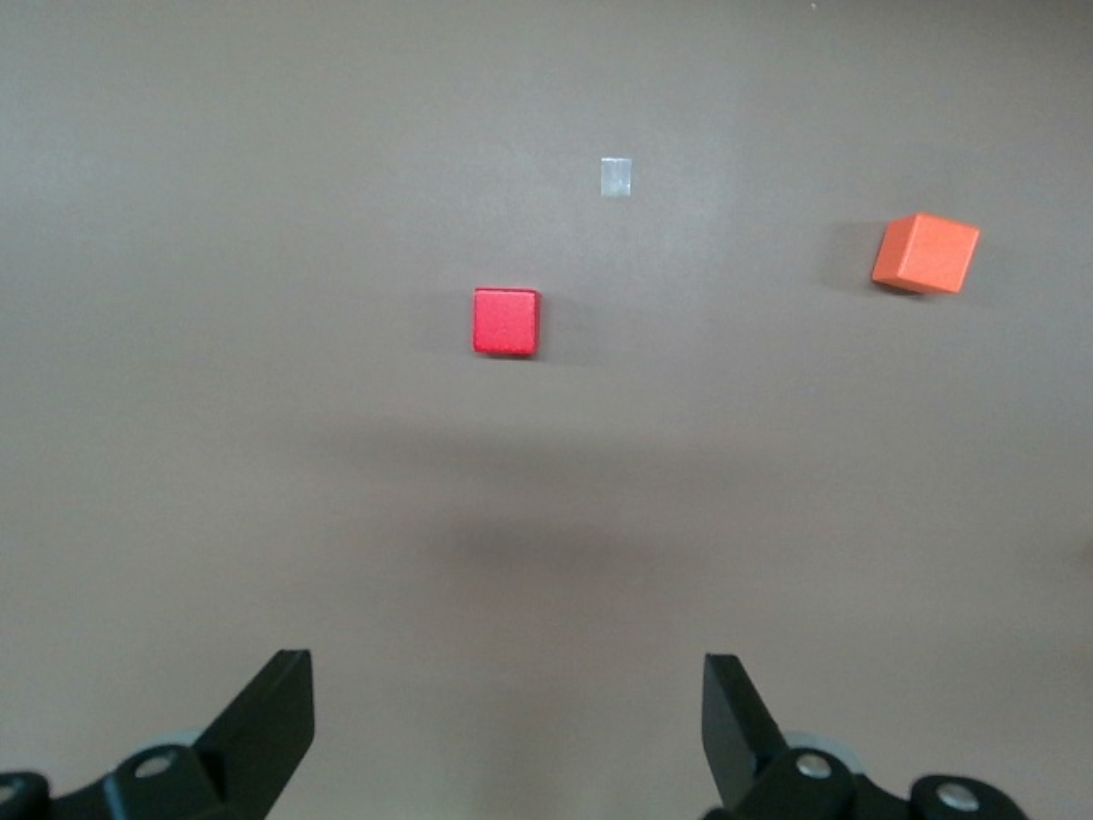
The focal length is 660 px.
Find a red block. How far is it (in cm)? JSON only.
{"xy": [506, 322], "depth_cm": 50.6}
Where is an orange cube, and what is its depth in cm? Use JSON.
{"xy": [924, 253], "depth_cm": 48.4}
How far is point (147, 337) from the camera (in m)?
0.565
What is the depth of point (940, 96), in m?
0.509
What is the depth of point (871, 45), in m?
0.505
